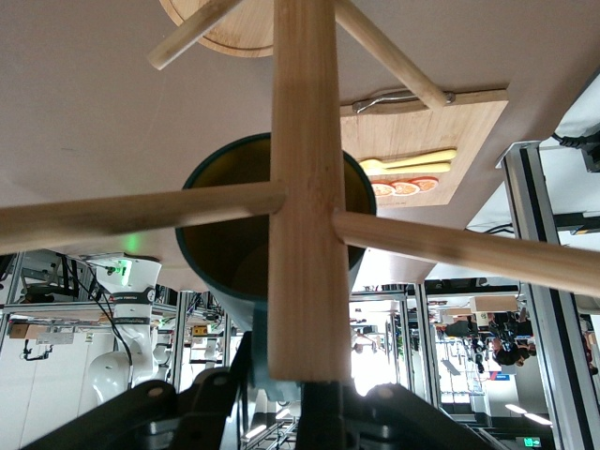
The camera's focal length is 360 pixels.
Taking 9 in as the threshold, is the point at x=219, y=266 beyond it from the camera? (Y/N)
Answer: N
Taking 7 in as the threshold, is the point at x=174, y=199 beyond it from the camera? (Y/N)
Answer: N
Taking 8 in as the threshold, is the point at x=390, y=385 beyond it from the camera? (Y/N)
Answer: N
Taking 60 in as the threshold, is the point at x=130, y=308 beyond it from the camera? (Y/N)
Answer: N
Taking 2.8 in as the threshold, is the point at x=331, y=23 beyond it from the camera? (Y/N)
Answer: Y
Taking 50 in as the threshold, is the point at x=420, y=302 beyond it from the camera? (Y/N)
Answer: Y
